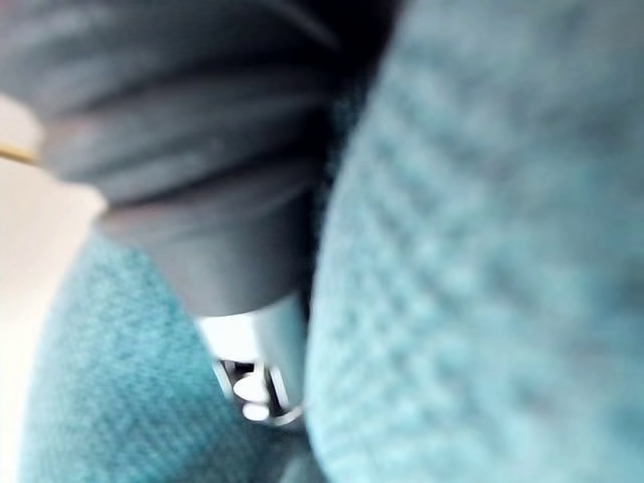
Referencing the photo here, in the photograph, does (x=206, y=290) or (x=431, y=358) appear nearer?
(x=431, y=358)

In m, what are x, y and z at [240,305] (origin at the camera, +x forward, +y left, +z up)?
(0.068, 0.016, -0.012)

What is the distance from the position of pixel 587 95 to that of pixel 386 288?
3.1 cm

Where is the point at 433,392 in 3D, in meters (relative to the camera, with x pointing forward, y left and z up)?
(0.041, -0.016, -0.019)

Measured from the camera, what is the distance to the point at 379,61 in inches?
2.19

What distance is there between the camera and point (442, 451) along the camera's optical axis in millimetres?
40

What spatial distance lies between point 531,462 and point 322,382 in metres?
0.038

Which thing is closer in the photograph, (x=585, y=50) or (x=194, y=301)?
(x=585, y=50)

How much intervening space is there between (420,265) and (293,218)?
0.102 ft

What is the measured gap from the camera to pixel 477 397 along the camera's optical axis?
37 millimetres

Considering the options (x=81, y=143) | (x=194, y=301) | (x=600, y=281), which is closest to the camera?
(x=600, y=281)

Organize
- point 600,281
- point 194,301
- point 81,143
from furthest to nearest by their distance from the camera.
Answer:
1. point 194,301
2. point 81,143
3. point 600,281

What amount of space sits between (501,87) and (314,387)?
0.060m

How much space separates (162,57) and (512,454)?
0.067 m

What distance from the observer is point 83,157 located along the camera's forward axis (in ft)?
0.163

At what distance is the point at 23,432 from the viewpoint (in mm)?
105

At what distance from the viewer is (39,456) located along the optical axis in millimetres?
97

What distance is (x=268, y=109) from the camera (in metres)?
0.054

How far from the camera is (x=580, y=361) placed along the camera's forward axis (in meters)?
0.025

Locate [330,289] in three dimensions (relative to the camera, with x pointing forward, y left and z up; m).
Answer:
(0.061, -0.004, -0.007)

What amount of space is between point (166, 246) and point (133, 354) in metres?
0.045

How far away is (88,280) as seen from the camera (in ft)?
0.302
